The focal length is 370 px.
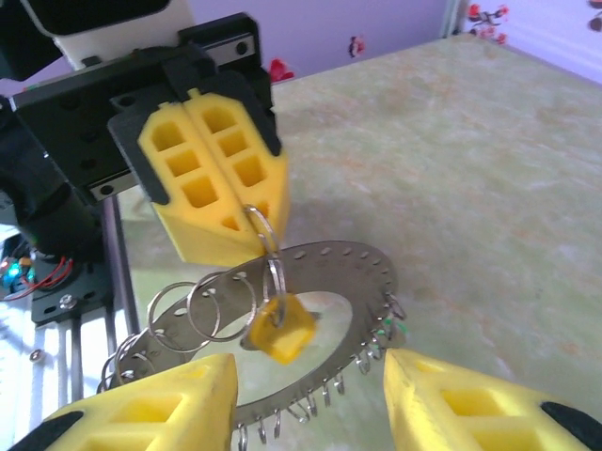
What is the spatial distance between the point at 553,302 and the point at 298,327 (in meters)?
0.291

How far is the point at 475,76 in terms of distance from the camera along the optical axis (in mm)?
604

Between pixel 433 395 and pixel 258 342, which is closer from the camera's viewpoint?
pixel 433 395

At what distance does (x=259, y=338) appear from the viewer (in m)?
0.127

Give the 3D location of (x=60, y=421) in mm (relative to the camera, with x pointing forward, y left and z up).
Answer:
(62, 41, -33)

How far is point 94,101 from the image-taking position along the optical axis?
13.5 cm

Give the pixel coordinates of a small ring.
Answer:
[266,246]

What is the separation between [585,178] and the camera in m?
0.422

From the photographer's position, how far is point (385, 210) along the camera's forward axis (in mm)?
406

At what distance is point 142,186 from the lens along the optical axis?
120mm

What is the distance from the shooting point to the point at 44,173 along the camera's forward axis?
0.306 m

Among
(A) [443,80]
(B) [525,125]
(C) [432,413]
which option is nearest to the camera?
(C) [432,413]

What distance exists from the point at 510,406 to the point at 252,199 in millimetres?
92

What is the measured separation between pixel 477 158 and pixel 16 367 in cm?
52.9

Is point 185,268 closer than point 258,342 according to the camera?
No

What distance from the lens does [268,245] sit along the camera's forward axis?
0.124 metres

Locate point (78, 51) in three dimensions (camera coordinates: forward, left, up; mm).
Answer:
(139, 86, 67)

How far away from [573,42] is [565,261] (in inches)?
18.05

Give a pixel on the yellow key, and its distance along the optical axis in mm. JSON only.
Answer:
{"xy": [281, 331], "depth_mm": 129}

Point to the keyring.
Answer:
(348,272)
